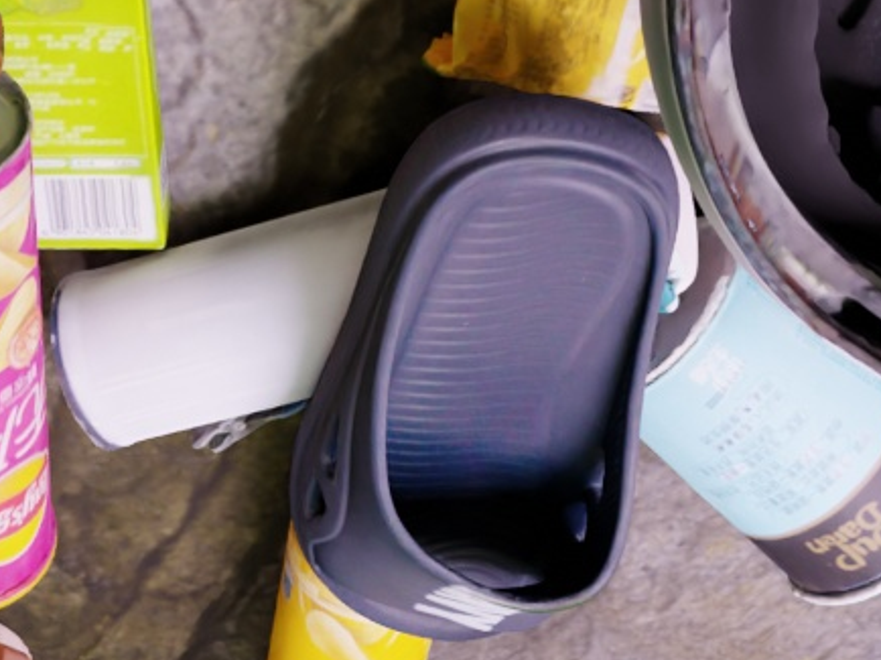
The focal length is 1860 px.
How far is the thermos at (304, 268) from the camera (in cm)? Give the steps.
Edges: (60, 378), (695, 207)
Real span across the view ≈ 23.1 cm
Span in the image = √((695 - 60)² + (378 - 207)²) = 658 px
Distance = focal length × real span / span in the image = 1860 × 23.1 / 658 = 65.3 cm
